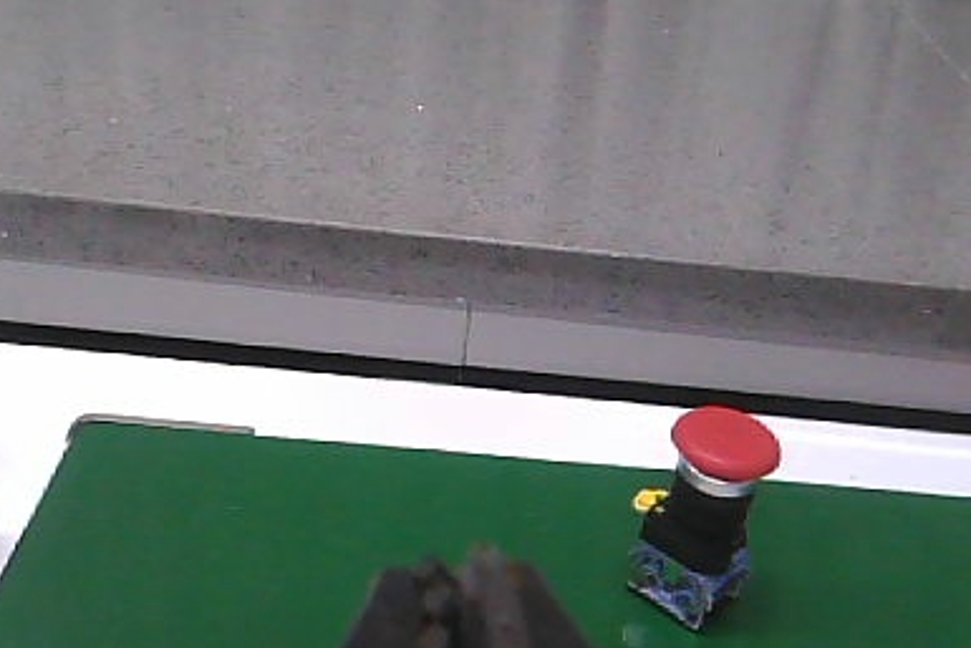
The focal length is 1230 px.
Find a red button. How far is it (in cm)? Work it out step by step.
Pixel: (730, 445)
Edges: (677, 443), (778, 443)
Size in the image = 778 - 677 = 101 px
Actual size ≈ 3.5 cm
Distance from the camera = focal length * actual size / size in the image = 1230 * 3.5 / 101 = 42.6 cm
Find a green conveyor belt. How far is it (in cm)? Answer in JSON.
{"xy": [203, 563], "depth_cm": 46.4}
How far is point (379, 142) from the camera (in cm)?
75.7
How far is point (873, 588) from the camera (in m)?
0.482
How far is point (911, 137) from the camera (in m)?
0.848
